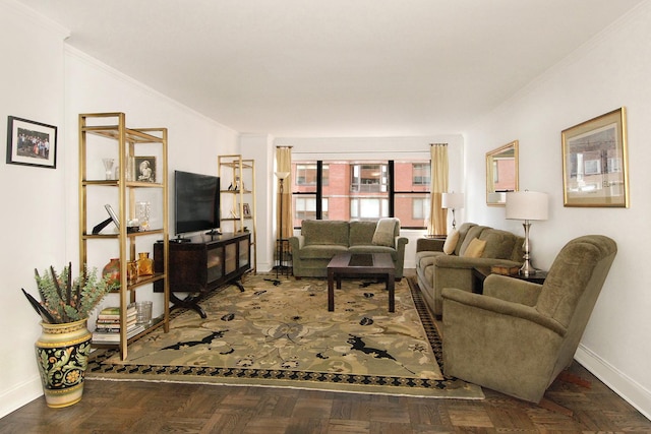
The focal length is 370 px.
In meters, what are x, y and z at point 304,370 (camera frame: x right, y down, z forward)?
(-0.16, 1.17, 2.84)

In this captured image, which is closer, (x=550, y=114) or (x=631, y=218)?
(x=631, y=218)

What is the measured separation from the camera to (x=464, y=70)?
3514 mm

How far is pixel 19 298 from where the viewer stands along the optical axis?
240cm

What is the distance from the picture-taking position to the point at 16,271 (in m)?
2.38

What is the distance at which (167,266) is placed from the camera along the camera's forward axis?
11.7 feet

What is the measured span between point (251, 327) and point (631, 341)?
10.1 feet

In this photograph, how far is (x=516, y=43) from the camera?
115 inches

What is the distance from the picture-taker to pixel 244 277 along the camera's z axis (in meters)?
6.10

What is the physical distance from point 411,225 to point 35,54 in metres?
6.12

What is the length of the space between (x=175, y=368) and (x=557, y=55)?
13.2 feet

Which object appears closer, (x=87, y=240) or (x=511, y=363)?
(x=511, y=363)

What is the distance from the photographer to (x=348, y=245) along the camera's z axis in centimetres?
664

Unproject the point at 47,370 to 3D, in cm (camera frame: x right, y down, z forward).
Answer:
(-174, 96, 233)

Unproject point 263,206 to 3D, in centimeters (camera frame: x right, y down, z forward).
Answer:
(-113, -19, 687)

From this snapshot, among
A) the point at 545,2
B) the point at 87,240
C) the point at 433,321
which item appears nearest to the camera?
the point at 545,2

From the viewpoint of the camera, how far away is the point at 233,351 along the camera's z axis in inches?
126

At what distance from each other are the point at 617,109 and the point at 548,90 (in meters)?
1.14

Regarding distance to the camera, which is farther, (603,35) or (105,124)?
(105,124)

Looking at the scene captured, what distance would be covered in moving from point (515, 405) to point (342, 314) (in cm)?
213

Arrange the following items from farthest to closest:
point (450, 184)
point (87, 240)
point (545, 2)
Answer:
point (450, 184) > point (87, 240) > point (545, 2)

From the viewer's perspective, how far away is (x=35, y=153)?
2498mm

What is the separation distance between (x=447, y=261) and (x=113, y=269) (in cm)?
310
